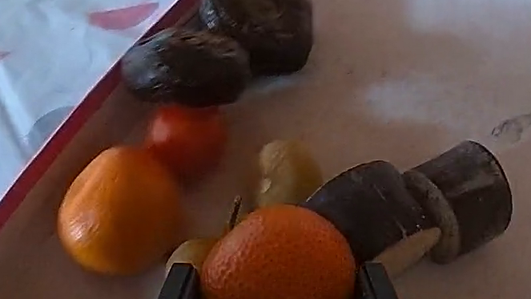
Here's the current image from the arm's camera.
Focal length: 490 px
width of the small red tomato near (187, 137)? Roughly 27 mm.
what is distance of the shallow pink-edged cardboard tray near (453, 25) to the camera Roughly 218 mm.
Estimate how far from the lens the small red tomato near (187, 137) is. Roughly 164 mm.
